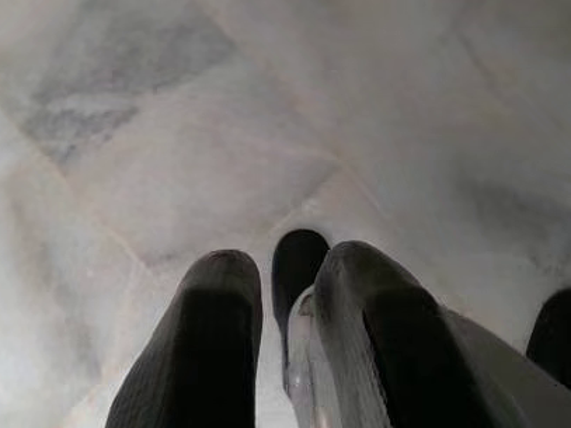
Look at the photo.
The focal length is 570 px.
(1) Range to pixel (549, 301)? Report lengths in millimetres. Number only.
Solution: 645
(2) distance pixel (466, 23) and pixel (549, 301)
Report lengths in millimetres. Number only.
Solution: 318
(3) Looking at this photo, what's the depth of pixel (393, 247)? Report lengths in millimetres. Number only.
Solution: 642
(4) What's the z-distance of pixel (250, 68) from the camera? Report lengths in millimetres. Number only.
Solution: 643
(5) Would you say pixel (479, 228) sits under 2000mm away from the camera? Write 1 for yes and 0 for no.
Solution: 1
